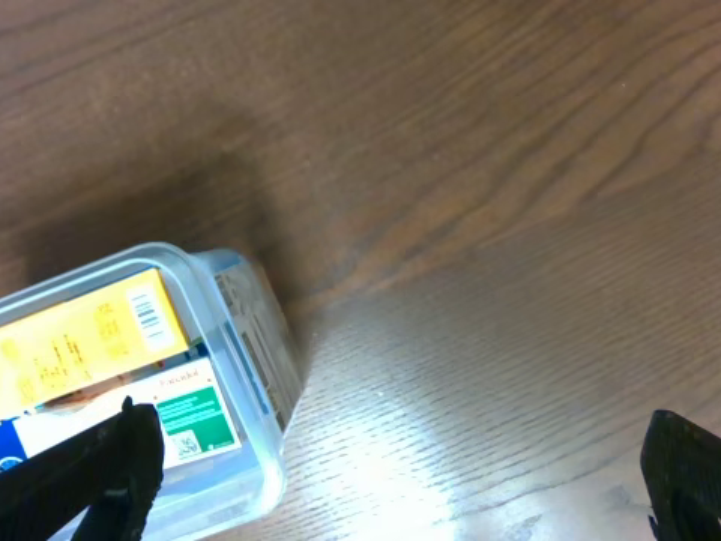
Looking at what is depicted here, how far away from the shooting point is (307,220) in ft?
0.985

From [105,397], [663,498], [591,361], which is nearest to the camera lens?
[663,498]

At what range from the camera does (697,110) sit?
0.269m

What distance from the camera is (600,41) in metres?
0.269

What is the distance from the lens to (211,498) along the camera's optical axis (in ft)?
0.859

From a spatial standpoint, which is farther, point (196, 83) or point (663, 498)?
point (196, 83)

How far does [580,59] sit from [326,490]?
311 millimetres

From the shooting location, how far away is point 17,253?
32.1 cm

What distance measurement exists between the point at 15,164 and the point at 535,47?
0.320 meters

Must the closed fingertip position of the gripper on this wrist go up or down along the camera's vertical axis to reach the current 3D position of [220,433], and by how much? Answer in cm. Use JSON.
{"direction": "down", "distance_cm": 5.2}

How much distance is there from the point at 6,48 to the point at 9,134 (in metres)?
0.049

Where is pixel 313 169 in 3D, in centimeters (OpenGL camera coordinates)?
(-2.8, 6.1, -29.6)

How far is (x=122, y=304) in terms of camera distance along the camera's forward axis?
22.6cm

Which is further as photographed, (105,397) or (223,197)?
(223,197)

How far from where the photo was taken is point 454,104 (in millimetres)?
282

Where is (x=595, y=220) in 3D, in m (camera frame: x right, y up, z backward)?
(0.143, 0.030, -0.283)

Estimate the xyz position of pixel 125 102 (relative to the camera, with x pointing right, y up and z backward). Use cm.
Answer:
(-13.9, 10.0, -30.1)

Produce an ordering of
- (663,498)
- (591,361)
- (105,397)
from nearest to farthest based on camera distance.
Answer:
1. (663,498)
2. (105,397)
3. (591,361)

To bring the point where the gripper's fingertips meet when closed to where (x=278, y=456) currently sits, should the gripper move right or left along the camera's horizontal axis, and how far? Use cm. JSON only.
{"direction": "left", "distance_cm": 4.6}

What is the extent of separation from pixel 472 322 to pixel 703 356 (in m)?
0.148

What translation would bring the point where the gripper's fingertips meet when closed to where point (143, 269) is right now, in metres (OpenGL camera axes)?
(-0.105, 0.035, -0.133)

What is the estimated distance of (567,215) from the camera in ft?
0.934

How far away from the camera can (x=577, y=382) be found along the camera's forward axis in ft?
0.977

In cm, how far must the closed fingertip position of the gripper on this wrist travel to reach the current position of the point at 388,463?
24.1

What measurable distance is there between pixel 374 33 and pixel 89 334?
0.217 m

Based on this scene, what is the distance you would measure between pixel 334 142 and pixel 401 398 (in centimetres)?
16.5

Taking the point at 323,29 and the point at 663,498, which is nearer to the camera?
the point at 663,498
